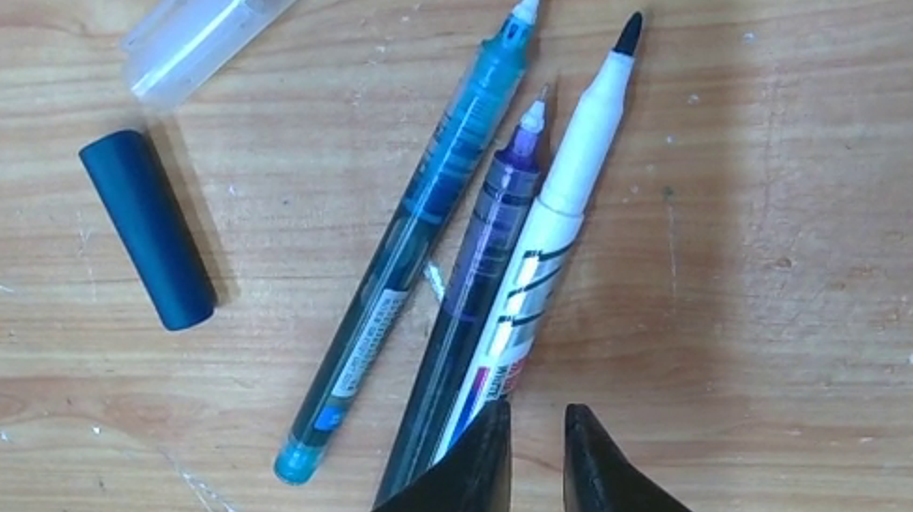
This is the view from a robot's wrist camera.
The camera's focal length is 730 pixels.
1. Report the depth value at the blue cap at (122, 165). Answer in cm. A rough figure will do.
14 centimetres
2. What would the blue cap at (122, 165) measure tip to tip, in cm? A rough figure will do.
4 centimetres
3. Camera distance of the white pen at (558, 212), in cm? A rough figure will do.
13 centimetres
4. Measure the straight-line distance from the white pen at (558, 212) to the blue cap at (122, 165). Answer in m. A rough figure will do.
0.09 metres
